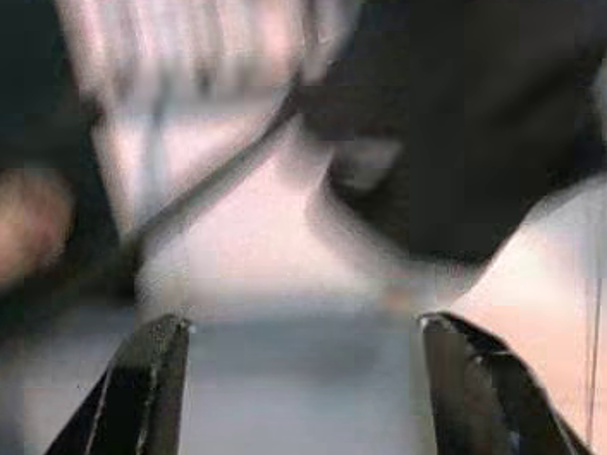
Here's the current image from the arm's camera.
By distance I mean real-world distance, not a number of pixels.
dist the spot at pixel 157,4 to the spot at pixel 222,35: 94 mm
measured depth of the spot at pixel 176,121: 897 mm
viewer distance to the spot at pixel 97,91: 921 mm
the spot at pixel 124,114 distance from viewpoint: 916 mm
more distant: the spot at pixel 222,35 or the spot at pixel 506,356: The spot at pixel 222,35
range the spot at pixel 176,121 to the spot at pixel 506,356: 836 mm
